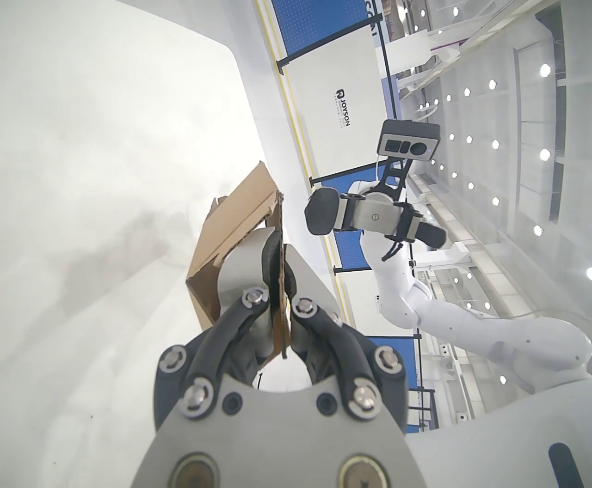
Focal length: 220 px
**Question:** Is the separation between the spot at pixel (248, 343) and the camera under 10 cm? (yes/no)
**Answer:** Yes.

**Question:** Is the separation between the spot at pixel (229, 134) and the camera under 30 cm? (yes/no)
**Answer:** No.

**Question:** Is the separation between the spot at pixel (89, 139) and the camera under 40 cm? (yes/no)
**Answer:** Yes.

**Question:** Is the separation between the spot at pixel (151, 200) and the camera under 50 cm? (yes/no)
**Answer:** Yes.

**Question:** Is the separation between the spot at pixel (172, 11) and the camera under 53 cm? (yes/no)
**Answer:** No.

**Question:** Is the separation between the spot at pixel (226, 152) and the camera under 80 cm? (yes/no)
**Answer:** Yes.

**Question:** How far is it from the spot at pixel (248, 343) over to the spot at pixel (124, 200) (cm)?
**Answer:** Looks like 25.9 cm.

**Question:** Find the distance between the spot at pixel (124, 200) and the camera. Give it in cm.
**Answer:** Approximately 25.4 cm.

